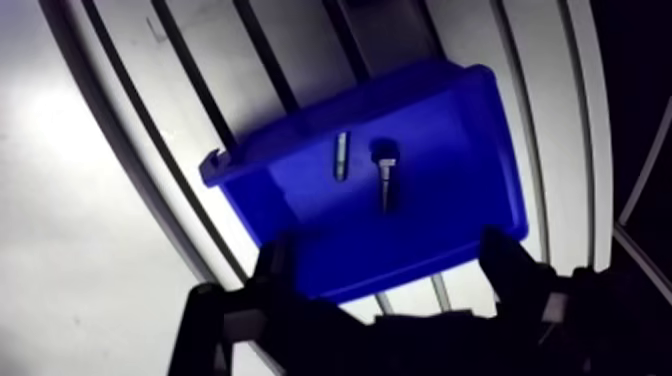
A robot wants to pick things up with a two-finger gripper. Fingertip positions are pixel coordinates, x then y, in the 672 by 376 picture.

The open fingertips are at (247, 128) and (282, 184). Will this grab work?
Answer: No

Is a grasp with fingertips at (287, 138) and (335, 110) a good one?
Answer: No

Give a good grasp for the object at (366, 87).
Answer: [[361, 57], [386, 140]]

